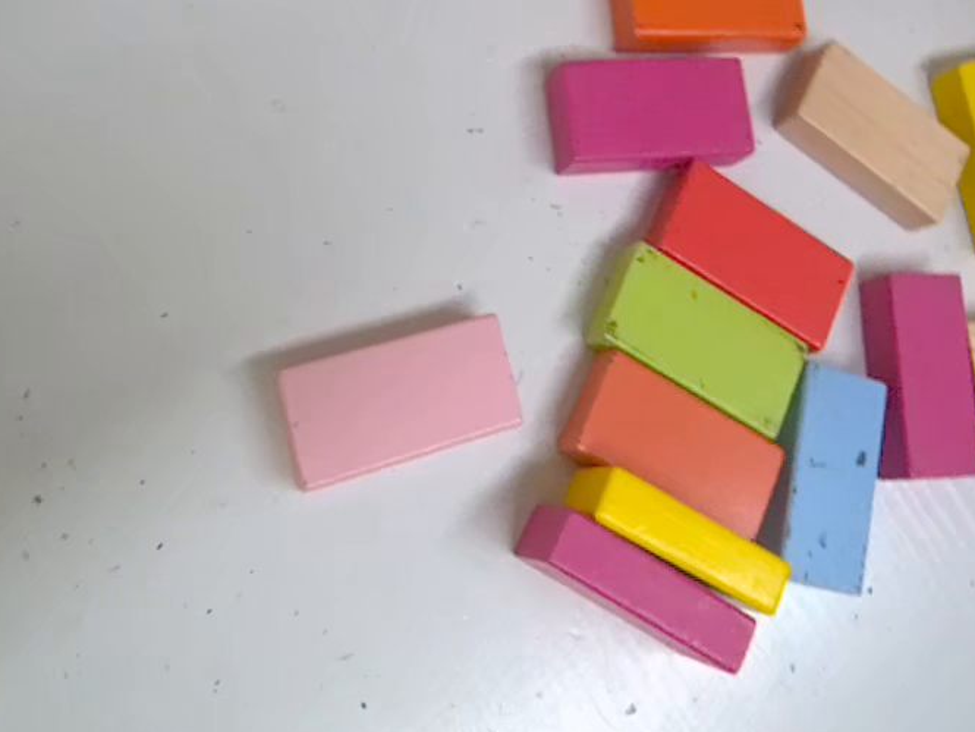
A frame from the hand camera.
Checking: how far is the pale pink block at (380, 404) from the wood block at (868, 135)? 17.2 cm.
At what distance from the camera does the wood block at (868, 135) appear? 30.6 cm.
width of the wood block at (868, 135)? 3.3 cm.
Does the width of the pale pink block at (380, 404) exceed 6 cm? No.
Sanity check: how long is the pale pink block at (380, 404) really? 5.9 cm.
wondering how long the wood block at (868, 135) is 6.4 cm.
